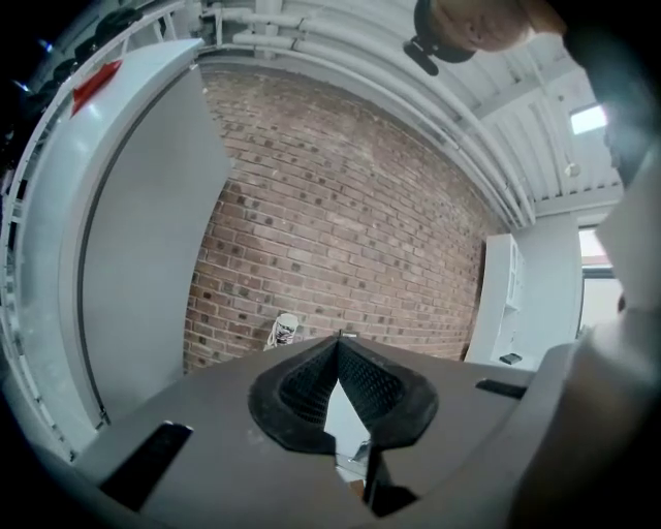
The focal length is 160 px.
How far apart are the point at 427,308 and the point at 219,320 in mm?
1233

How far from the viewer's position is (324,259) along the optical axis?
2.486 feet

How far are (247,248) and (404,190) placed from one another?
3.242 feet

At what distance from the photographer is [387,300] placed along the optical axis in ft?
2.838

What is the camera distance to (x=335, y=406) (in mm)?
389

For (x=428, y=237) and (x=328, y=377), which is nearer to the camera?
(x=328, y=377)

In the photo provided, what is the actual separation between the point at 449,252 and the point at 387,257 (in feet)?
2.060

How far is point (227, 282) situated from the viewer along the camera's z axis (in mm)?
624

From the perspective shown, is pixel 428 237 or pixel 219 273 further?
pixel 428 237

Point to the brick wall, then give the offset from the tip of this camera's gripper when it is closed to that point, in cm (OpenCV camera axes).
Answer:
(341, 227), offset (3.7, -23.4, 67.6)

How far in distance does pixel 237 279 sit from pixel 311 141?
2.716 ft

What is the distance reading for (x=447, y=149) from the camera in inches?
43.18

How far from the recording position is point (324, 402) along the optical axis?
0.085 metres

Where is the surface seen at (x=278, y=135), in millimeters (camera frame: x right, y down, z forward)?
(-295, -693, 686)

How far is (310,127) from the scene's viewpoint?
0.739 m

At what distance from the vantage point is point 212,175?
0.442 m

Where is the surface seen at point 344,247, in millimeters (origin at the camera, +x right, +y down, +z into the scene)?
(61, -79, 789)

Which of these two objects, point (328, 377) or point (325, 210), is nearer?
point (328, 377)
